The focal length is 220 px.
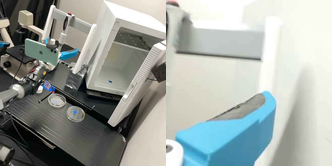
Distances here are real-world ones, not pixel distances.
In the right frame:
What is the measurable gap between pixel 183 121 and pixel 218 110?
0.194 m

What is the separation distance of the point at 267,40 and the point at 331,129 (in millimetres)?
138

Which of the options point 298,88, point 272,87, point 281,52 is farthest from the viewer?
point 281,52

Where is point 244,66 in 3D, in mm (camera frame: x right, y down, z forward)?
(-10, -41, 530)

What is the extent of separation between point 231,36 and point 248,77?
206 mm

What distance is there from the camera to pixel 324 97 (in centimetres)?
29.6

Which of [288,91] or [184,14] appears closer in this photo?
[184,14]

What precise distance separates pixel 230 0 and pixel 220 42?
883 millimetres

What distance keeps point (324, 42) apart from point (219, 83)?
2.733 feet

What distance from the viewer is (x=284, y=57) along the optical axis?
38.1cm

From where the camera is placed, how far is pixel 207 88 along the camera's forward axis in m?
1.107

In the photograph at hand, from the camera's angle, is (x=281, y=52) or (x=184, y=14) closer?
(x=184, y=14)

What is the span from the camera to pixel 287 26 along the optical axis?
1.247 feet

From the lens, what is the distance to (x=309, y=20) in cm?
33.2

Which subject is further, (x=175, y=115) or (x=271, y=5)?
(x=175, y=115)

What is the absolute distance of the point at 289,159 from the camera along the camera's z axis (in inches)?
13.71

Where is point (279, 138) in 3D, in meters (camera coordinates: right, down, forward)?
(0.049, 0.091, 0.374)

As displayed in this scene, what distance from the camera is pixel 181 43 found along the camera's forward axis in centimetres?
30.7

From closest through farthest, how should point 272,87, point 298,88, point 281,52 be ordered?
point 272,87 → point 298,88 → point 281,52

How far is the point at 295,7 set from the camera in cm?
36.6

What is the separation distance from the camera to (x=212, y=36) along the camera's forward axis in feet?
1.000

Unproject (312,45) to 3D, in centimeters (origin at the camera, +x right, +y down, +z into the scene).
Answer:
(9.1, -5.5, 32.3)

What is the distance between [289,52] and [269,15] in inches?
4.49
